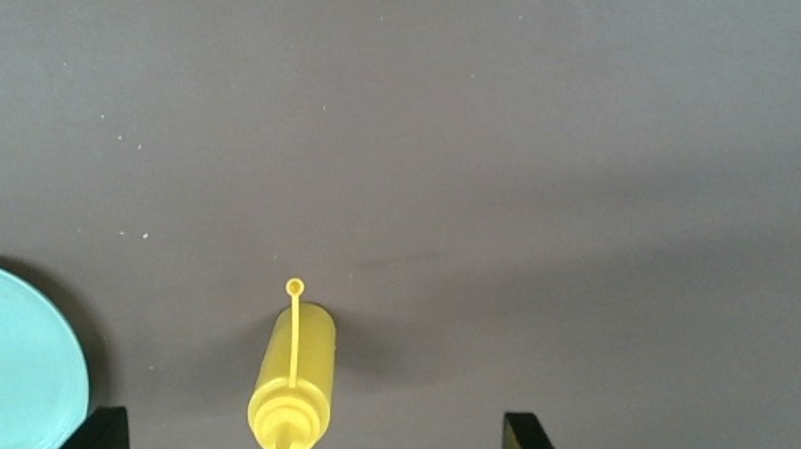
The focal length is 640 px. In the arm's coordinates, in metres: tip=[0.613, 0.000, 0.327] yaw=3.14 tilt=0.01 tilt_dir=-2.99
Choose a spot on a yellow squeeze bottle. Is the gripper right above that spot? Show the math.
Yellow squeeze bottle: at (288, 412)
Where the gripper would land: (340, 222)
Error right in the picture ≈ -0.028 m
Error up in the picture ≈ -0.082 m
Picture right, in the arm's axes = (cos(yaw), sin(yaw)) = (cos(3.14), sin(3.14)) = (-1.000, 0.002)
Picture up, in the arm's axes = (-sin(yaw), cos(yaw)) = (-0.002, -1.000)
Move = error right × picture right + error up × picture up = -0.028 × (-1.000, 0.002) + (-0.082) × (-0.002, -1.000) = (0.028, 0.082) m
Goal = tip + move = (0.613, 0.000) + (0.028, 0.082) = (0.641, 0.082) m
Distance to move = √(0.028² + 0.082²) = 0.087 m
Lined up (within 0.02 m)? 0.087 ≥ 0.02, so no
